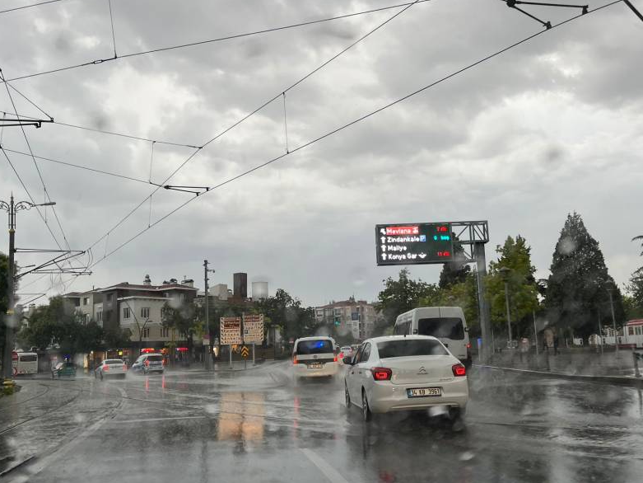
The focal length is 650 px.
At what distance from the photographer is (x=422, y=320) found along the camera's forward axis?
24714 millimetres

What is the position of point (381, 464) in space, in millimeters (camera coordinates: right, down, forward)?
(686, 2533, 7420)

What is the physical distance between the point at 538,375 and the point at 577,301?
1926 inches

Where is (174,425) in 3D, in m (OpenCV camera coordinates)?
(-2.68, 3.38, 12.25)

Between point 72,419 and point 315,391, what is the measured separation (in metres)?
7.60

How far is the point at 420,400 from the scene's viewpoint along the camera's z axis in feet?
32.9

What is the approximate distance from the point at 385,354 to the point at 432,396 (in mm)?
1273

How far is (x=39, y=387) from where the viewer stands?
34.9 m

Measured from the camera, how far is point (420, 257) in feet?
115

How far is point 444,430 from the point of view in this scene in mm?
9921

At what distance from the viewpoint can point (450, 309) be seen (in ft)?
82.5

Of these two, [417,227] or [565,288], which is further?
[565,288]

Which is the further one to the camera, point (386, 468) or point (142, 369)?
point (142, 369)

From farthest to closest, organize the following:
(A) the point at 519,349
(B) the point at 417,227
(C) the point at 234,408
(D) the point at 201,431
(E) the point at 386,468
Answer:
1. (A) the point at 519,349
2. (B) the point at 417,227
3. (C) the point at 234,408
4. (D) the point at 201,431
5. (E) the point at 386,468

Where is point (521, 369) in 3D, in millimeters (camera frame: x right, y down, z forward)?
(8639, 5532, 27770)

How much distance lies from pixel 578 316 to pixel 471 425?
209ft

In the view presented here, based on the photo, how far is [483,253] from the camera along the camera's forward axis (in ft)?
120

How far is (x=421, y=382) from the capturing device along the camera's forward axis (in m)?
10.1

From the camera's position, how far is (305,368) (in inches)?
1044

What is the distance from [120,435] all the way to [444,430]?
17.6ft

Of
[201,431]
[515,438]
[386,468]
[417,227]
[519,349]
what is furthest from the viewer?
[519,349]

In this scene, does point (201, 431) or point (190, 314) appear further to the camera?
point (190, 314)

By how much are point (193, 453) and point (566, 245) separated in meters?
71.6
